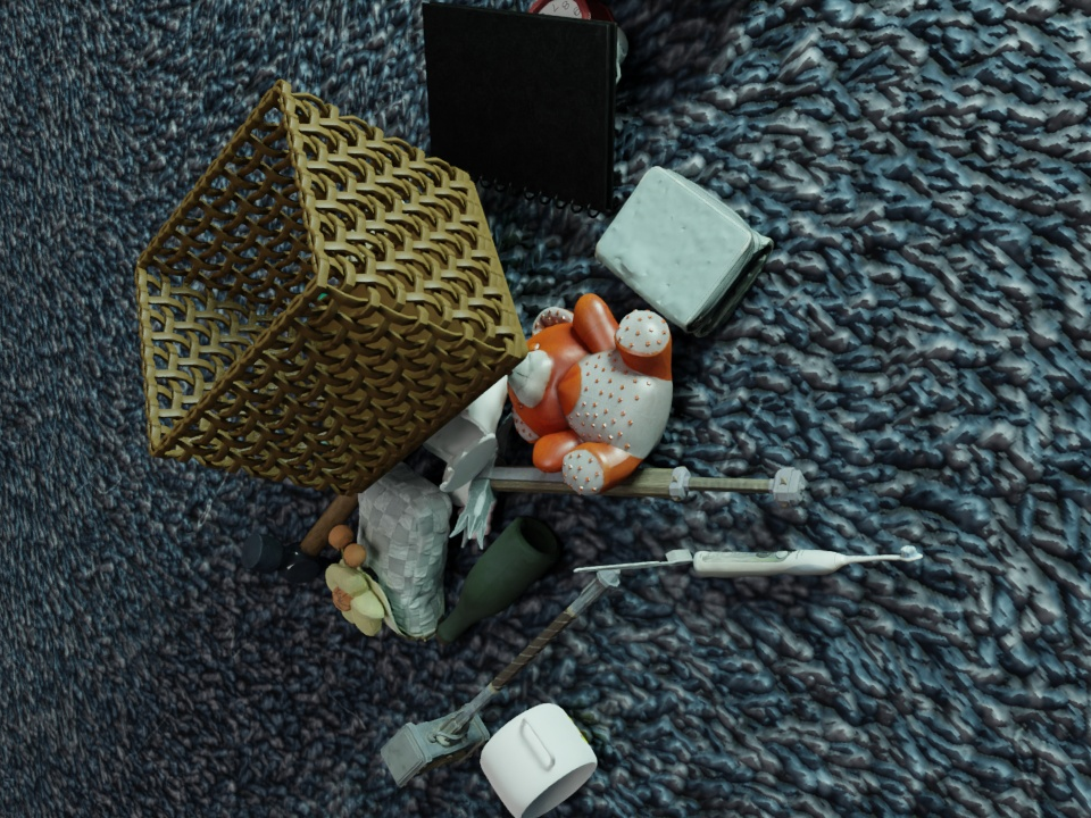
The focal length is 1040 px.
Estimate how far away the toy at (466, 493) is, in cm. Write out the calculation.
Edge pixels: (477, 446), (477, 546)
Real size parallel to the image plane ≈ 10.0 cm
Size in pixels = 546 - 446 = 100 px
Distance from the camera = focal length × real size / size in pixels = 1040 × 10.0 / 100 = 104.0 cm
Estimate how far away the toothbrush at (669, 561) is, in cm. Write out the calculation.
Edge pixels: (574, 572), (692, 555)
Real size parallel to the image plane ≈ 9.5 cm
Size in pixels = √((692 - 574)² + (572 - 555)²) = 119 px
Distance from the camera = focal length × real size / size in pixels = 1040 × 9.5 / 119 = 83.0 cm
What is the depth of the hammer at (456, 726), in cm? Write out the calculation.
Edge pixels: (385, 766), (618, 581)
Real size parallel to the image plane ≈ 27.8 cm
Size in pixels = √((618 - 385)² + (766 - 581)²) = 298 px
Distance from the camera = focal length × real size / size in pixels = 1040 × 27.8 / 298 = 97.0 cm
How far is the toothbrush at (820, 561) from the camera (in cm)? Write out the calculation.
Edge pixels: (691, 565), (921, 558)
Real size parallel to the image plane ≈ 18.1 cm
Size in pixels = √((921 - 691)² + (565 - 558)²) = 230 px
Distance from the camera = focal length × real size / size in pixels = 1040 × 18.1 / 230 = 81.8 cm
